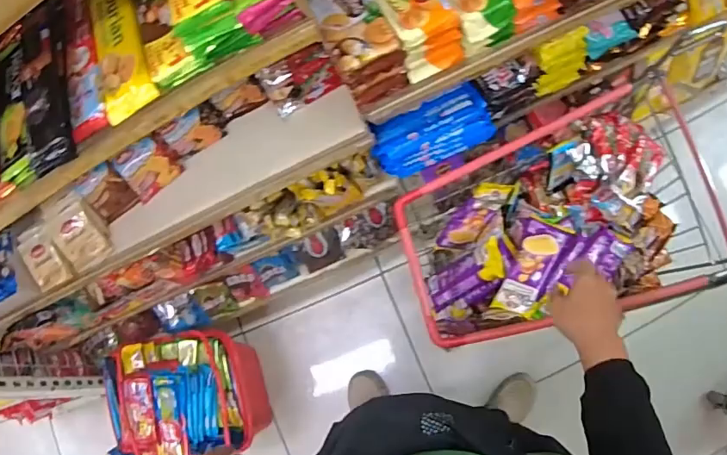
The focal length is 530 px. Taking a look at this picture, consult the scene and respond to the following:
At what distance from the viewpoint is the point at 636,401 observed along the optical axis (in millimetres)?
406

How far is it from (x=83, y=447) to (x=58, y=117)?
120.4 cm

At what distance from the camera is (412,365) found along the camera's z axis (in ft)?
3.982

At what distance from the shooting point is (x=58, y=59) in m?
0.473

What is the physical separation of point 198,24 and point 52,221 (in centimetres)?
47.6

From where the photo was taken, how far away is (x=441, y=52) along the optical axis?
54.6 cm

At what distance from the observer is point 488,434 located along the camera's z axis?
17.04 inches

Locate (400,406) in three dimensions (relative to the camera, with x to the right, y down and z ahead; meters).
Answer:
(0.031, 0.155, 0.438)

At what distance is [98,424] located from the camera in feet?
4.098

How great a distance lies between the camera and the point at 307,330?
1.284 meters

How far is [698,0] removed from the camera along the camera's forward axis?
2.384ft

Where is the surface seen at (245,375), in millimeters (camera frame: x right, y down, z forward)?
(-253, 323, 1098)

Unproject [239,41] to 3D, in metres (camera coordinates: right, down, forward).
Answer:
(-0.108, -0.160, 0.432)

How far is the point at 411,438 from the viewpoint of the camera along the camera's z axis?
0.419m
